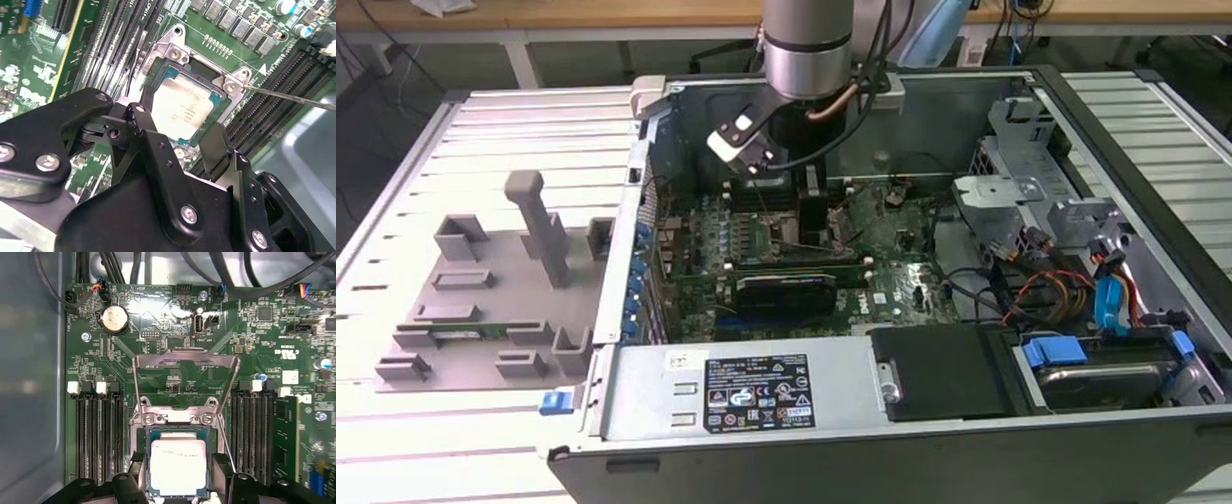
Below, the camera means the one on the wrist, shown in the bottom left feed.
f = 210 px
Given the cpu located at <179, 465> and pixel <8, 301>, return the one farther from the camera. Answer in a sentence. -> Of the cpu located at <179, 465> and pixel <8, 301>, the one farther from the camera is the cpu located at <179, 465>.
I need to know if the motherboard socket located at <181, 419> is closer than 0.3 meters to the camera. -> yes
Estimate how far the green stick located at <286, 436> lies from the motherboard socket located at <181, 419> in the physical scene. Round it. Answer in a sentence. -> The segment joining the motherboard socket located at <181, 419> and the green stick located at <286, 436> has a length of 0.08 meters.
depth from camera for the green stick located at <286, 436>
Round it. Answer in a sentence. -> The depth of the green stick located at <286, 436> is 0.15 meters.
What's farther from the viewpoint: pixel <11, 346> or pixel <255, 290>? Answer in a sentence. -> Out of pixel <11, 346> and pixel <255, 290>, the one further from the camera is pixel <255, 290>.
